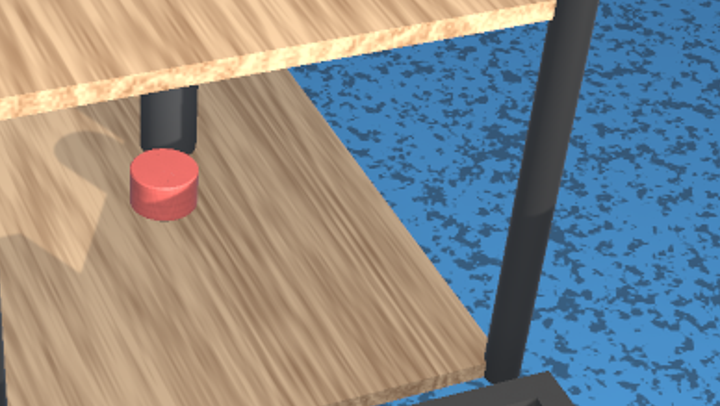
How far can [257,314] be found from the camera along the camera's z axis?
81.7 cm

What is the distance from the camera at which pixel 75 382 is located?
0.768m

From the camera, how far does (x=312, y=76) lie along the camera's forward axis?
100.4cm

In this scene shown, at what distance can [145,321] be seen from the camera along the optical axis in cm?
80.5

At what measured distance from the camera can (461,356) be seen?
0.806m

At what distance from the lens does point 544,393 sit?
0.630m
